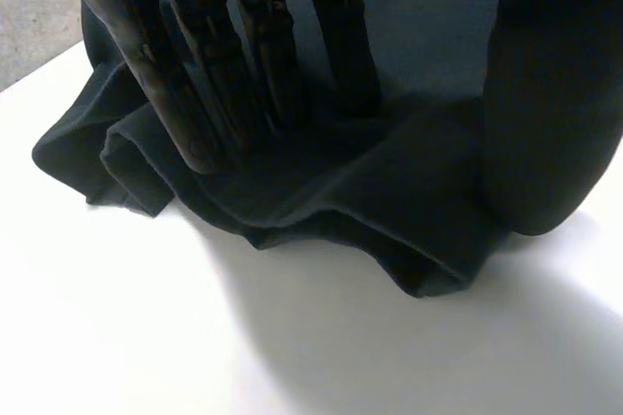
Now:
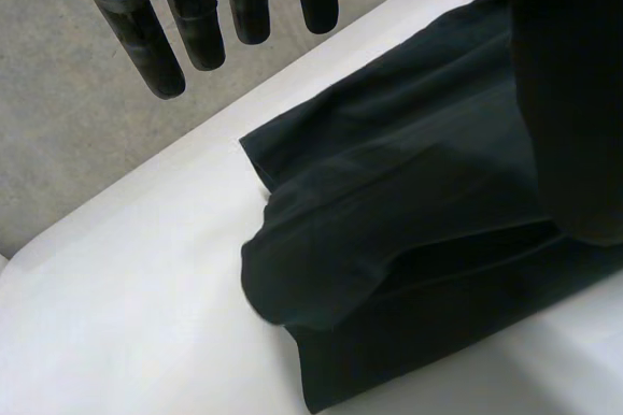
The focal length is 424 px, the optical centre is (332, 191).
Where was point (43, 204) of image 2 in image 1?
out of view
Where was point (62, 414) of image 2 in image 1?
out of view
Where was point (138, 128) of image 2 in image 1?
out of view
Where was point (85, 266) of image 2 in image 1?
out of view
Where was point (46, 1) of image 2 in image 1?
out of view
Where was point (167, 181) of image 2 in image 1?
out of view
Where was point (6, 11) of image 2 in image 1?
out of view
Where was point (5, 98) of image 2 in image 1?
out of view
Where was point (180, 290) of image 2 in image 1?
out of view
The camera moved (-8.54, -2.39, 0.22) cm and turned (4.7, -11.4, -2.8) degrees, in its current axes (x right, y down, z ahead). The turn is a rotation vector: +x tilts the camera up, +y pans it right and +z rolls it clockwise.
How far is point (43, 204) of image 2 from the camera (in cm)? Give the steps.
Same point in image 1: out of view, so can't triangulate
Estimated depth ≈ 63.6 cm
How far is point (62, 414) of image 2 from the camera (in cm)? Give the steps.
Same point in image 1: out of view, so can't triangulate
Estimated depth ≈ 25.4 cm
